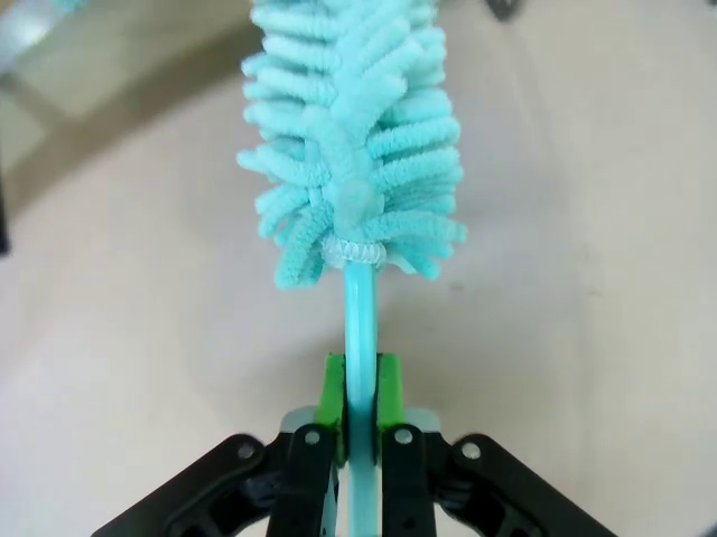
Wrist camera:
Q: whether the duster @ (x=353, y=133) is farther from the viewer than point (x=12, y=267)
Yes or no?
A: no
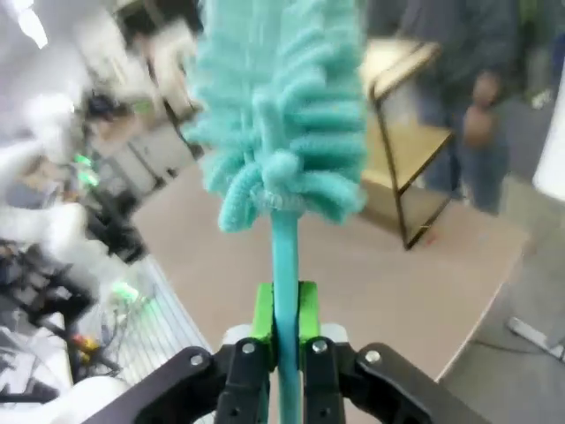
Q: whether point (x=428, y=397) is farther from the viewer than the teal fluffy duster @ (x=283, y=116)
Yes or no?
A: no
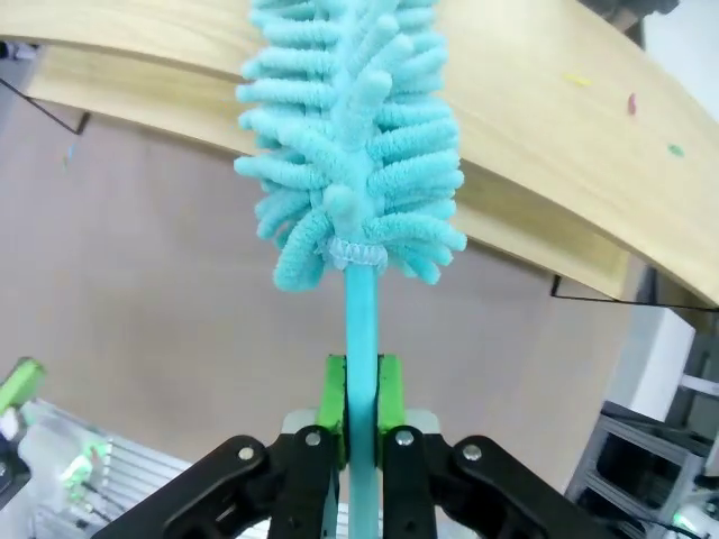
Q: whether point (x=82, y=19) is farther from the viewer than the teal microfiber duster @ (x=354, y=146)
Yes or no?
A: yes
